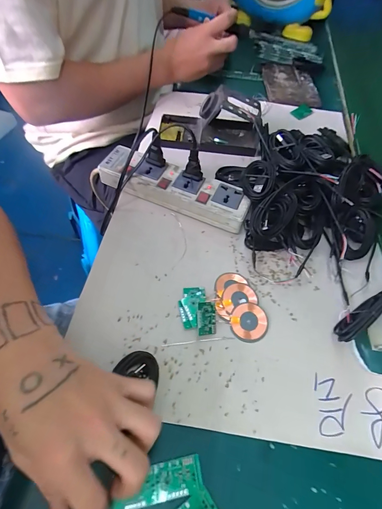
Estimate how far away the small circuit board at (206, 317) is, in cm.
29.0
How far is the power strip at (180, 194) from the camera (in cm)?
38.3
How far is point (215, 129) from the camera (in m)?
0.40
